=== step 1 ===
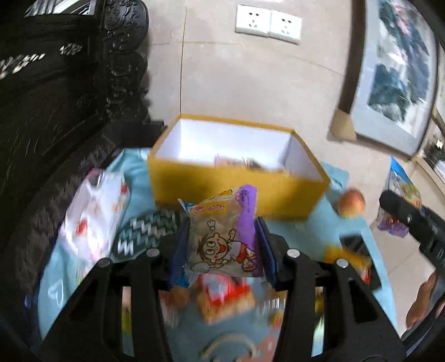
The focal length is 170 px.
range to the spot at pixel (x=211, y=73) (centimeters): 39.0
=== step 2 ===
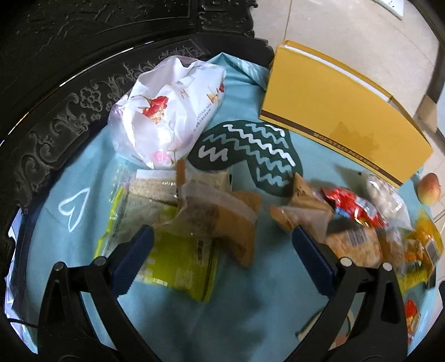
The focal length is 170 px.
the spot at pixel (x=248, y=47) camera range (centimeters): 29.7
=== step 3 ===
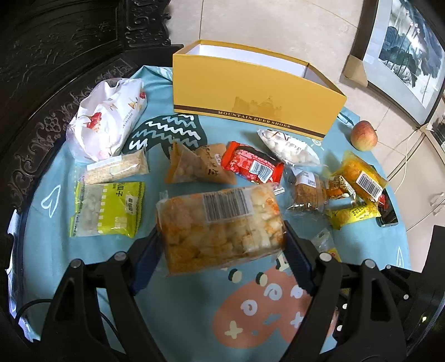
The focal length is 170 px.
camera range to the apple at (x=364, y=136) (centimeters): 29.5
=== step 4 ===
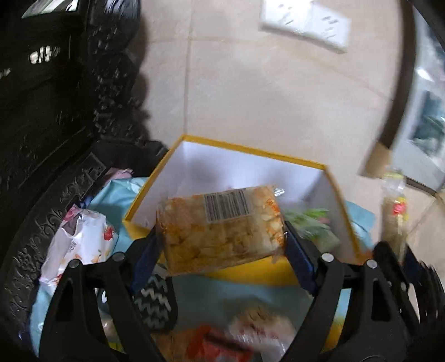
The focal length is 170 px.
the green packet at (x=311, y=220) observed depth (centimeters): 26.7
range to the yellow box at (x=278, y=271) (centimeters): 18.7
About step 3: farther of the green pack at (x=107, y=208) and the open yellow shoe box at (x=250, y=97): open yellow shoe box
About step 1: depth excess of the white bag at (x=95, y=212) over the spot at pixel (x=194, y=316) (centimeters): 4.7
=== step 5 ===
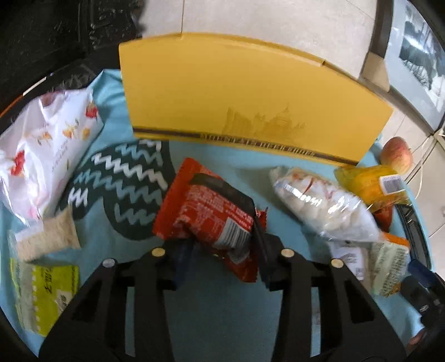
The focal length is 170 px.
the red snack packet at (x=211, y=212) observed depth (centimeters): 9.7
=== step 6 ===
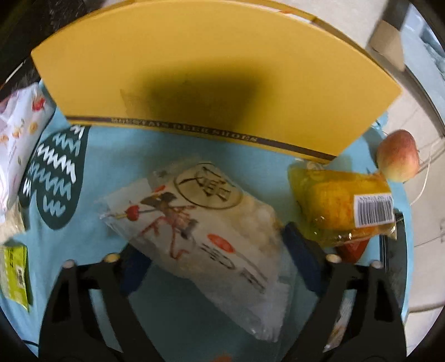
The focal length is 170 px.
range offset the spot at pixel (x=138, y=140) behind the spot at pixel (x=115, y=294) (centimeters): 10.3
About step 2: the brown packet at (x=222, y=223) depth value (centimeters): 11.6
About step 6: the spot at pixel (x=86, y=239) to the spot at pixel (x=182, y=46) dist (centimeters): 15.7
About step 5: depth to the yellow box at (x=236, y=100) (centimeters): 15.2
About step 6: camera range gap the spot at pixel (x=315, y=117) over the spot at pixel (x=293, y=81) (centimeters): 2.3
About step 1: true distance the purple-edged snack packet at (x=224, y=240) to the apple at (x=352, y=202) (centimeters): 37.2
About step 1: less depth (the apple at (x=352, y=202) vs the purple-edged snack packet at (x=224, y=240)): purple-edged snack packet
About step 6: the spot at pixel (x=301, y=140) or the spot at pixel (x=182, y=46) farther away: spot at pixel (x=301, y=140)
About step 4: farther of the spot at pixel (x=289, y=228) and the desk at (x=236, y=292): desk at (x=236, y=292)
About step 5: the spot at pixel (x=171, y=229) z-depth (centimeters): 9.1
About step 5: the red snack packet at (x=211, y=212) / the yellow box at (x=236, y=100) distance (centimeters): 11.1
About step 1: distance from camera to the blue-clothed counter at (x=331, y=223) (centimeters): 34.0
